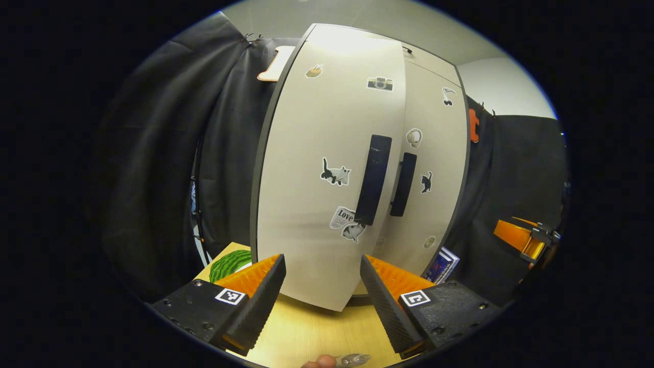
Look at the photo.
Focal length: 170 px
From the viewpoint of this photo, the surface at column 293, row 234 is 18.4 centimetres away.
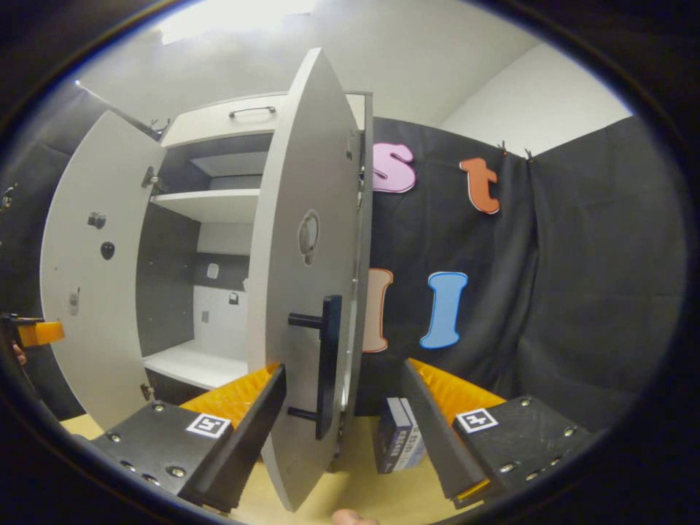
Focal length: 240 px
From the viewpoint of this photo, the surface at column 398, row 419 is 43.9 centimetres away.
